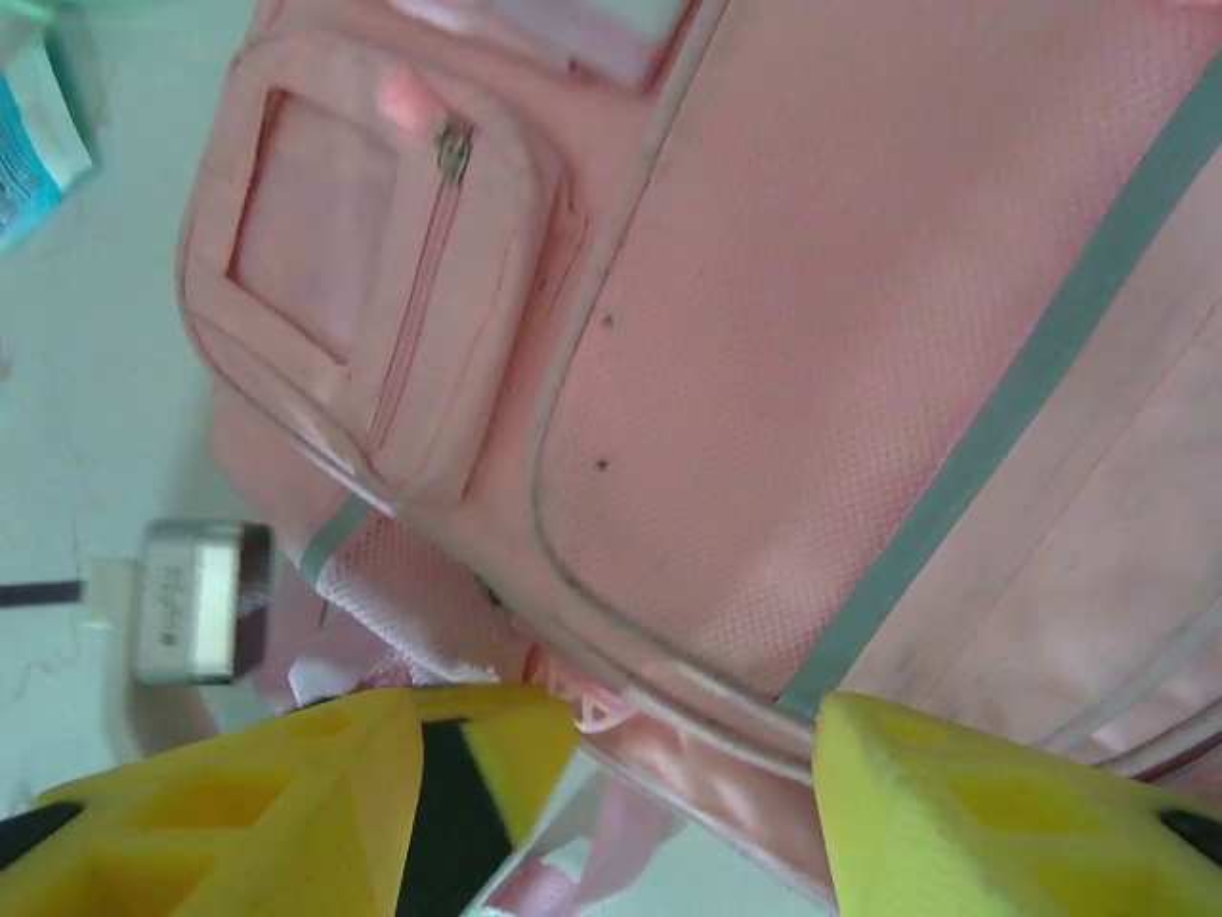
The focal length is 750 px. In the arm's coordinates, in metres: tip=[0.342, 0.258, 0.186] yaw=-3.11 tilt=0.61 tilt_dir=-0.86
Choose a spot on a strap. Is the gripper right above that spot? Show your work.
Strap: pixel (825, 663)
Spot straight below the gripper: (782, 590)
Gap right in the image ≈ 0.010 m
Gap up in the image ≈ -0.018 m
Image right, in the arm's axes = (cos(yaw), sin(yaw)) = (cos(-3.11), sin(-3.11)) = (-1.000, -0.032)
Image up, in the arm's axes = (-sin(yaw), cos(yaw)) = (0.032, -1.000)
Move = gap right × image right + gap up × image up = 0.010 × (-1.000, -0.032) + (-0.018) × (0.032, -1.000) = (-0.011, 0.018) m
Goal = tip + move = (0.342, 0.258) + (-0.011, 0.018) = (0.331, 0.276) m
Length of the move = √((-0.011)² + 0.018²) = 0.021 m
Lined up (within 0.02 m)? 0.021 ≥ 0.02, so no
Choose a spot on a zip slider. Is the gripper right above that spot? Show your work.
Zip slider: pixel (455, 134)
Spot straight below the gripper: (782, 590)
Gap right in the image ≈ -0.099 m
Gap up in the image ≈ 0.130 m
Image right, in the arm's axes = (cos(yaw), sin(yaw)) = (cos(-3.11), sin(-3.11)) = (-1.000, -0.032)
Image up, in the arm's axes = (-sin(yaw), cos(yaw)) = (0.032, -1.000)
Move = gap right × image right + gap up × image up = -0.099 × (-1.000, -0.032) + 0.130 × (0.032, -1.000) = (0.103, -0.127) m
Goal = tip + move = (0.342, 0.258) + (0.103, -0.127) = (0.445, 0.131) m
Length of the move = √(0.103² + (-0.127)²) = 0.164 m
Lined up (within 0.02 m)? 0.164 ≥ 0.02, so no
